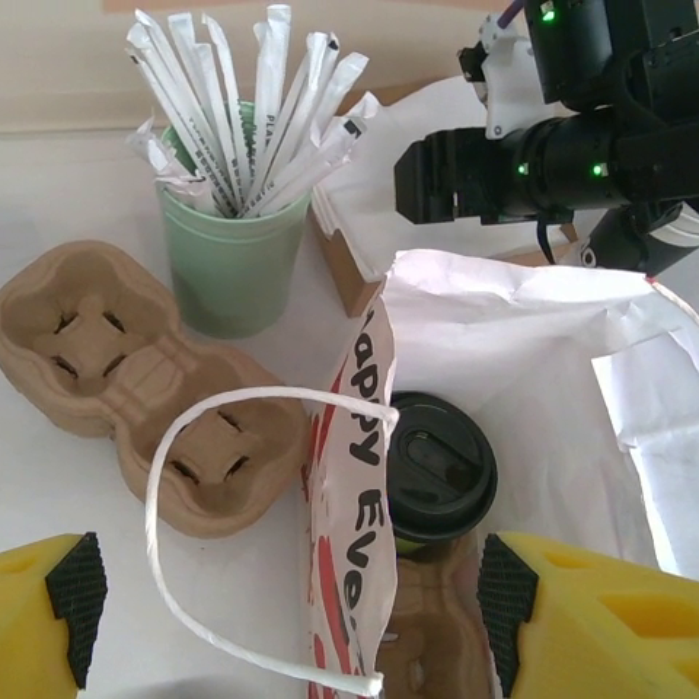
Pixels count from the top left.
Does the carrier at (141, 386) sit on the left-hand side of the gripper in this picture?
yes
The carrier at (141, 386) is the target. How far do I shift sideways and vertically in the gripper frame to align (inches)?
left: 3.5 inches, down: 4.0 inches
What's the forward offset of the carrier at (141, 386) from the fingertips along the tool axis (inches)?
approx. 9.3 inches
